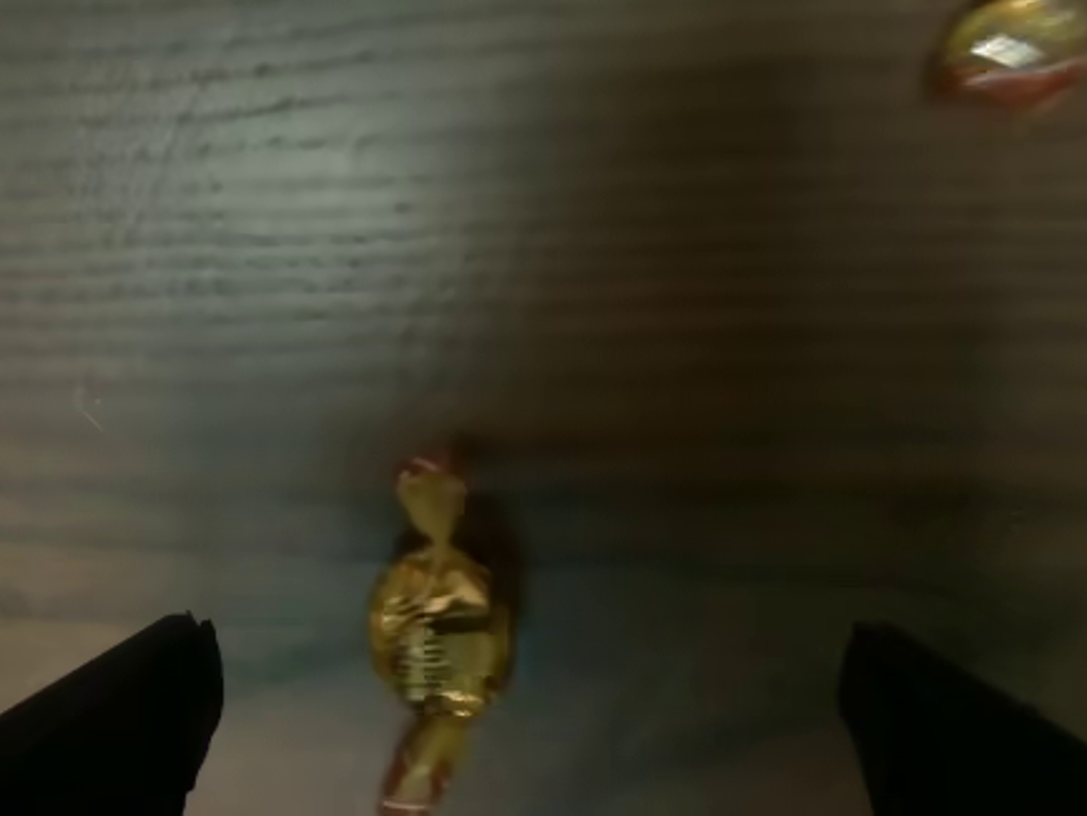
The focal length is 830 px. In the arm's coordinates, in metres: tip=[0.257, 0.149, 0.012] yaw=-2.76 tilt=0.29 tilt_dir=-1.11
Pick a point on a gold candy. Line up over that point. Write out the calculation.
Gold candy: pixel (438, 636)
Where the gripper would land: (548, 533)
Gap right in the image: about -0.015 m
Gap up in the image: about -0.010 m
Image right, in the arm's axes = (cos(yaw), sin(yaw)) = (cos(-2.76), sin(-2.76)) = (-0.928, -0.372)
Image up, in the arm's axes = (-sin(yaw), cos(yaw)) = (0.372, -0.928)
Move = gap right * image right + gap up * image up = -0.015 * (-0.928, -0.372) + (-0.010) * (0.372, -0.928) = (0.010, 0.015) m
New position = tip + move = (0.257, 0.149) + (0.010, 0.015) = (0.267, 0.164) m
Length of the move = sqrt(0.010^2 + 0.015^2) = 0.018 m
Lined up already (within 0.02 m)? 0.018 < 0.02, so yes
